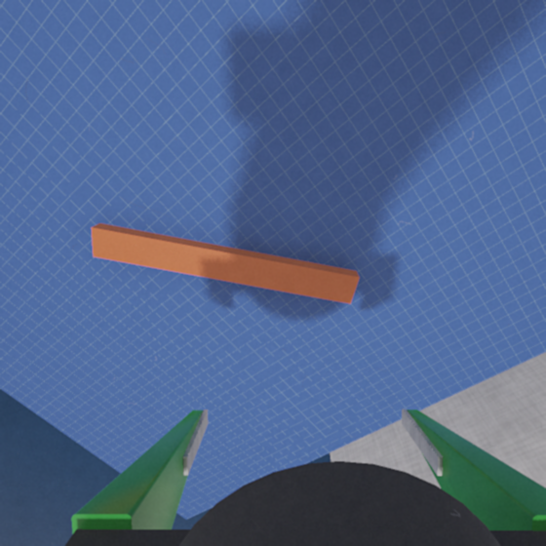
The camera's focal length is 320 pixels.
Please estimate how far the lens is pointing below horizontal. 65 degrees.
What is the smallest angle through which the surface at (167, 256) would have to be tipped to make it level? 0 degrees.
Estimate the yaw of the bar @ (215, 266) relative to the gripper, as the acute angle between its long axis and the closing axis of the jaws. 11 degrees.
